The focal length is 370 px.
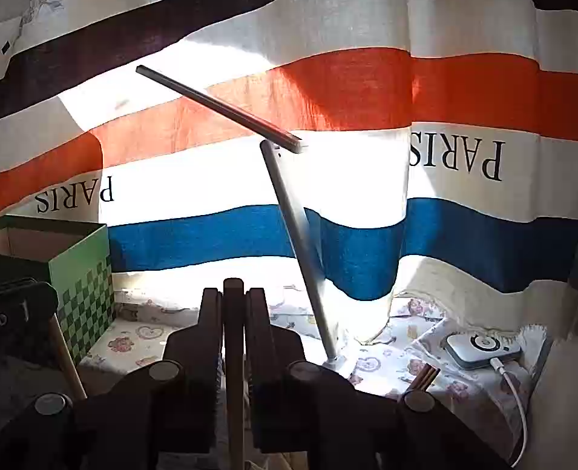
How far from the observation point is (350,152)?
28.8cm

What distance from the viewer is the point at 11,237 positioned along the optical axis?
411 millimetres

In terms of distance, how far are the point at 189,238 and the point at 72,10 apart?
29.4 cm

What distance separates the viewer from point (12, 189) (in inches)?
14.13

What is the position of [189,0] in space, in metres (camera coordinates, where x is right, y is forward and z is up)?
(-0.103, 0.340, 0.257)

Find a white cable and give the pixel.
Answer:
[520, 406]

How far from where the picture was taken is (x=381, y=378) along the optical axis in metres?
0.38

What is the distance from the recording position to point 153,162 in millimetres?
418

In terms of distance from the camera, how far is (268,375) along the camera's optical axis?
0.267ft

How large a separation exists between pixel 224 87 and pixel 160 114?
0.317 ft

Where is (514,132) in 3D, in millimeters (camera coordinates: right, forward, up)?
(195, 266, 80)

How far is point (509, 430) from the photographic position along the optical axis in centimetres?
33.2

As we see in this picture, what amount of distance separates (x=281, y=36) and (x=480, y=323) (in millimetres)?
328

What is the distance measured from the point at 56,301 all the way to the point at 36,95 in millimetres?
282

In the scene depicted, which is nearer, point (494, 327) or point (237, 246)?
point (494, 327)

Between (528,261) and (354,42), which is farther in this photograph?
(528,261)

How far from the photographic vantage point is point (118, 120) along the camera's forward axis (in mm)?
411

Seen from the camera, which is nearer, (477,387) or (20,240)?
(477,387)
